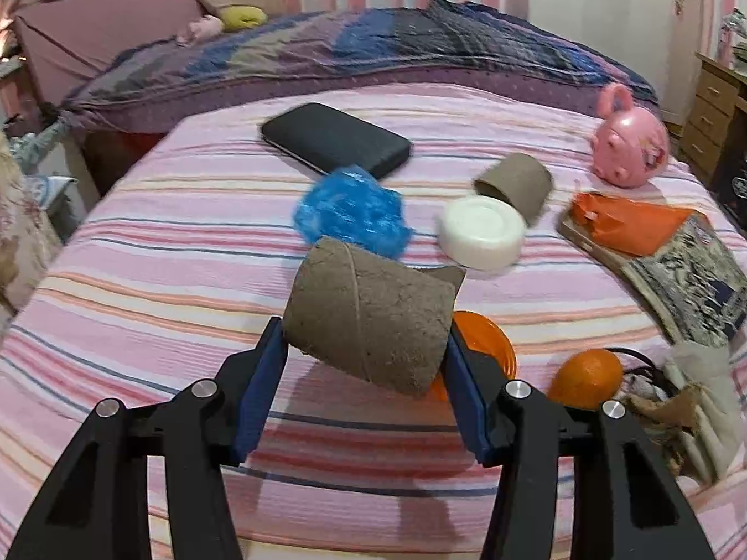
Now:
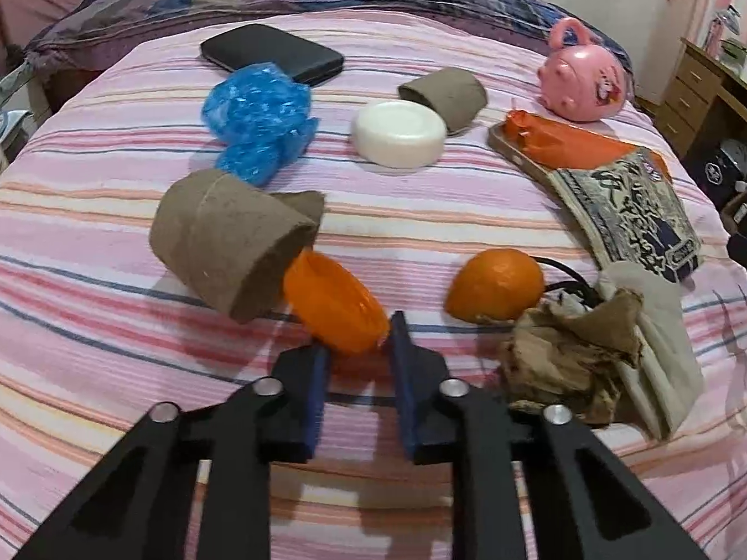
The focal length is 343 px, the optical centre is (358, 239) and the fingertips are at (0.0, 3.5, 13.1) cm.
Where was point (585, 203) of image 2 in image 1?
[656, 289]
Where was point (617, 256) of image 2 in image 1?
[686, 329]
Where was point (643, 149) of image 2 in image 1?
[693, 213]
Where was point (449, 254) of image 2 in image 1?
[544, 355]
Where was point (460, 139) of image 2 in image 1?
[534, 230]
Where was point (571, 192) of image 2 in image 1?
[644, 281]
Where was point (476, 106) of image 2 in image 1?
[544, 192]
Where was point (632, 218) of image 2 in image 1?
[694, 290]
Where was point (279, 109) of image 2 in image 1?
[380, 224]
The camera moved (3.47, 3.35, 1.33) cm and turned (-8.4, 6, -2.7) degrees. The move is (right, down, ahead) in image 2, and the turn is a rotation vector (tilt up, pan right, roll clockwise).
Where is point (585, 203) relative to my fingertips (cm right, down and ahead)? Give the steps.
Same point in image 1: (656, 289)
Lens distortion: too large to triangulate
Estimated depth ≈ 15.9 cm
Right of the camera ≈ 12.5 cm
Down from the camera ≈ -2.0 cm
Offset = (right, down, depth) − fingertips = (12.5, -2.0, 15.9) − (0.0, 3.5, 13.1) = (12.5, -5.5, 2.8) cm
If I closed now, would that point be between the fingertips? no
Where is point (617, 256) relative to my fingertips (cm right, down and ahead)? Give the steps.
Same point in image 1: (686, 329)
Lens distortion: too large to triangulate
Estimated depth ≈ 14.2 cm
Right of the camera ≈ 13.6 cm
Down from the camera ≈ 0.9 cm
Offset = (right, down, depth) − fingertips = (13.6, 0.9, 14.2) − (0.0, 3.5, 13.1) = (13.6, -2.6, 1.1) cm
If I closed now, would that point be between the fingertips? no
